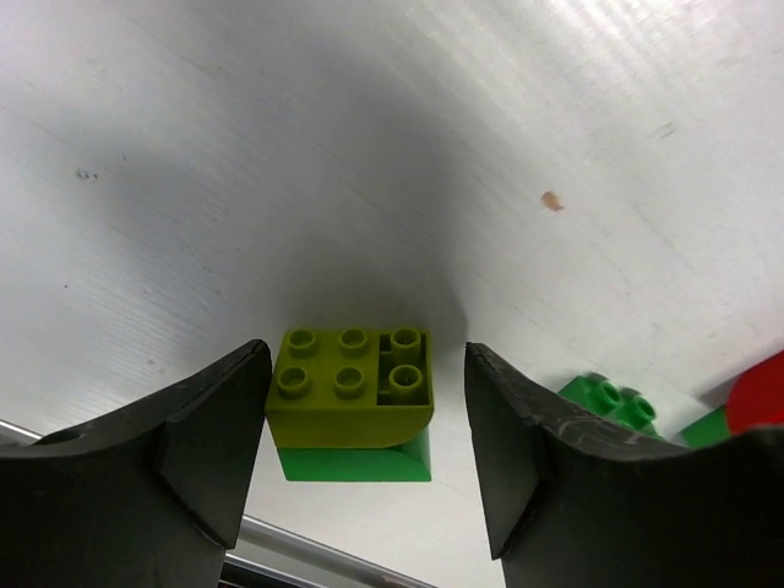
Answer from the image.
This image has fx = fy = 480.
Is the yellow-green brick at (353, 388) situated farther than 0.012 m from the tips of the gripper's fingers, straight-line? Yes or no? yes
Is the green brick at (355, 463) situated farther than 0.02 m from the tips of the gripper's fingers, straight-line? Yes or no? yes
